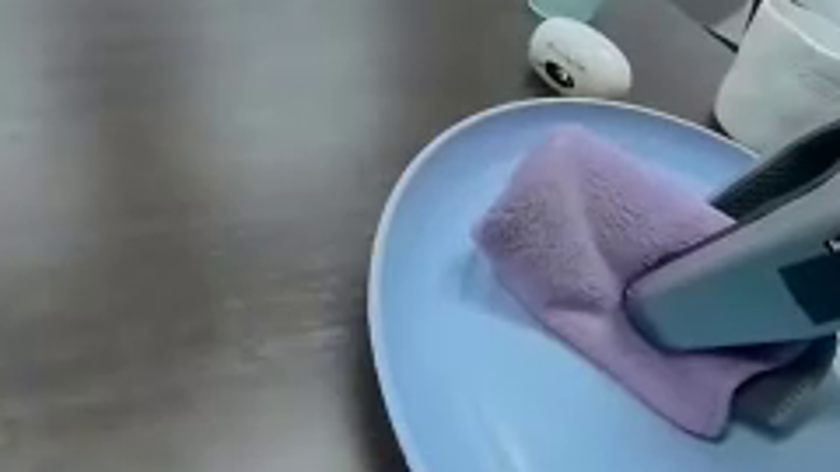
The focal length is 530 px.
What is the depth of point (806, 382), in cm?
15.2
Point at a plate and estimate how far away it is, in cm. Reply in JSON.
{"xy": [488, 379], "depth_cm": 16.5}
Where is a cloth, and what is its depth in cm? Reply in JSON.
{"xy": [579, 236], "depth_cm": 17.1}
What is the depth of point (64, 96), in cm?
22.7
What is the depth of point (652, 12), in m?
0.490
